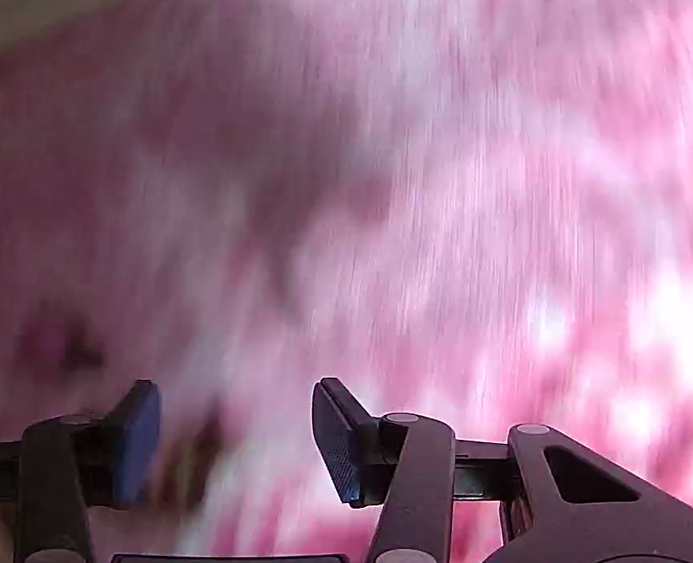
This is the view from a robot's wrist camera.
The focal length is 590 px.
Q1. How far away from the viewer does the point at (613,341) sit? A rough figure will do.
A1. 19 centimetres

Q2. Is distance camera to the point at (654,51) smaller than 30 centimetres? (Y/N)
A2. Y

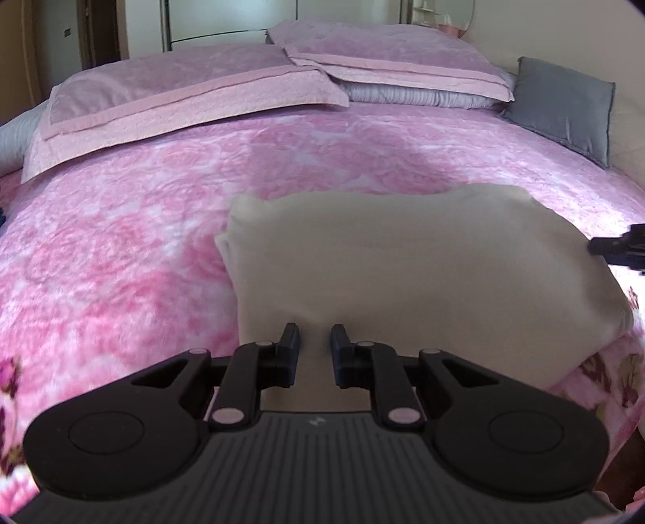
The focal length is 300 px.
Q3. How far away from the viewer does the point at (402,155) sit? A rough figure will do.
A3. 48 centimetres

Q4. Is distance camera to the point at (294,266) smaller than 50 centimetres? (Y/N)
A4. Y

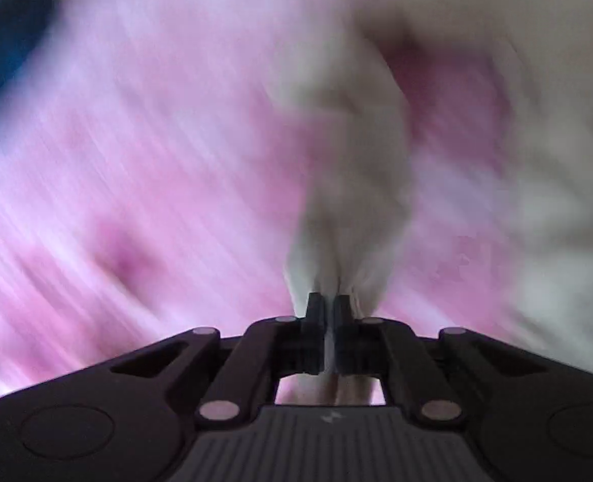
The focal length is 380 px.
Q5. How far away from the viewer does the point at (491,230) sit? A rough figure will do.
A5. 20 centimetres

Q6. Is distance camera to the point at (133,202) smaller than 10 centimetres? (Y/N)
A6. N

